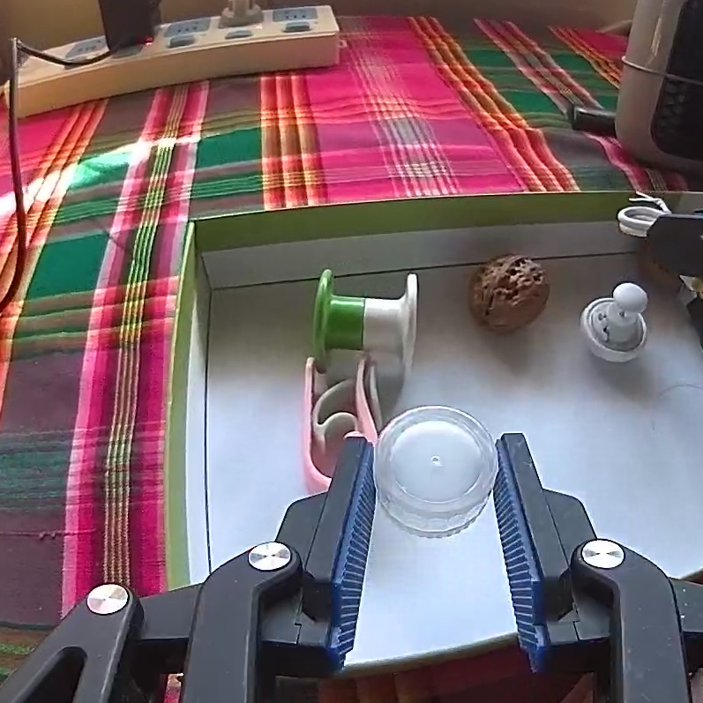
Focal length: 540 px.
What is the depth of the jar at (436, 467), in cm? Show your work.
Real size ≈ 3.0 cm
Edge pixels: (434, 405), (439, 537)
Apparent size = √((439 - 434)² + (537 - 405)²) = 132 px
Depth = focal length · real size / apparent size = 540 · 3.0 / 132 = 12.3 cm
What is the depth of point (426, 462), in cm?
11.4
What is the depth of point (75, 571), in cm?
12.4
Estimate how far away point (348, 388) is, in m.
0.160
